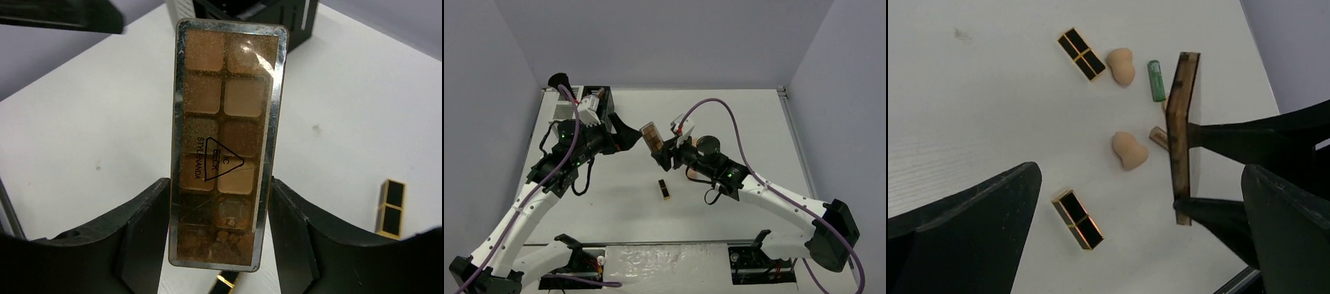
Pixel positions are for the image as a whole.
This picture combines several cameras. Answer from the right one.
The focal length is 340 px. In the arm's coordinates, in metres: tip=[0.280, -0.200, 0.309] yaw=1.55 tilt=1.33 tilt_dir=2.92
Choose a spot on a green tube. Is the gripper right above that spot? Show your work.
Green tube: at (1156, 80)
Spot straight below the gripper: (981, 224)
Gap right in the picture ≈ 0.216 m
Gap up in the picture ≈ 0.238 m
Picture right, in the arm's axes = (cos(yaw), sin(yaw)) = (cos(1.55), sin(1.55)) = (0.021, 1.000)
Picture up, in the arm's axes = (-sin(yaw), cos(yaw)) = (-1.000, 0.021)
Move = gap right × picture right + gap up × picture up = 0.216 × (0.021, 1.000) + 0.238 × (-1.000, 0.021) = (-0.233, 0.221) m
Target = tip + move = (0.280, -0.200) + (-0.233, 0.221) = (0.047, 0.021) m
Distance to move = √((-0.233)² + 0.221²) = 0.321 m
Lined up (within 0.02 m)? 0.321 ≥ 0.02, so no
